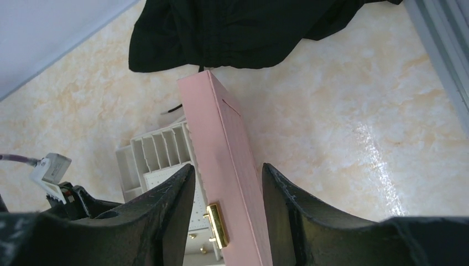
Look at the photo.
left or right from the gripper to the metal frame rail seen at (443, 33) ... Right
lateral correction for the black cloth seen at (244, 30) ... Right
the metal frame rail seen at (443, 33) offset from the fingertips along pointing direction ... 24 cm
